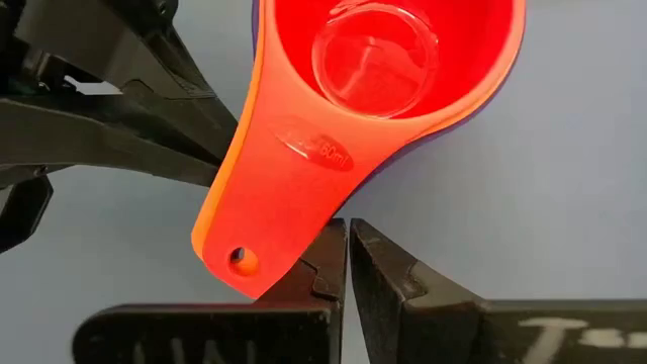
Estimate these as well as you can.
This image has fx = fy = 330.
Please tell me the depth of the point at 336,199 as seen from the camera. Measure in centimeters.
10.4 cm

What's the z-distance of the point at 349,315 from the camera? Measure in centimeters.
16.6 cm

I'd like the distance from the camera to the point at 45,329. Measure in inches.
8.2 in

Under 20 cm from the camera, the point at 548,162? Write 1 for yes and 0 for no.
1

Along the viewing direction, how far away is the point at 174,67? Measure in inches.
4.1 in

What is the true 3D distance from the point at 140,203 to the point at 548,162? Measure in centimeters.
21.4 cm

